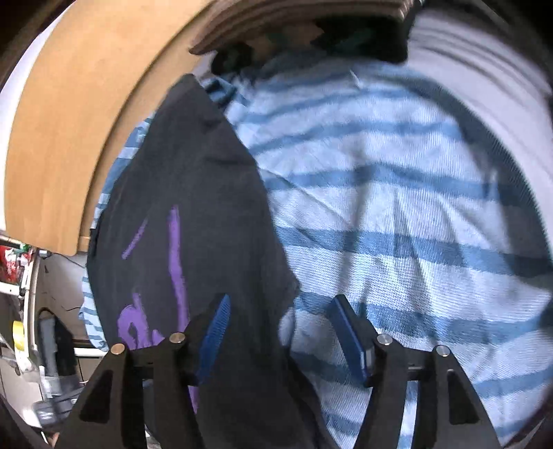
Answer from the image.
the point at (x=239, y=112) observed depth: 19.3 cm
estimated 3D distance, the point at (x=239, y=112) to the point at (x=190, y=205): 11.3 cm
distant one of the point at (x=362, y=394), the point at (x=270, y=125): the point at (x=270, y=125)
the point at (x=190, y=205)-the point at (x=313, y=305) closer to camera: the point at (x=313, y=305)
viewer distance to the point at (x=314, y=184): 13.3 cm
the point at (x=248, y=335) camera depth: 12.3 cm
d(the point at (x=270, y=125), the point at (x=248, y=335)): 17.1 cm
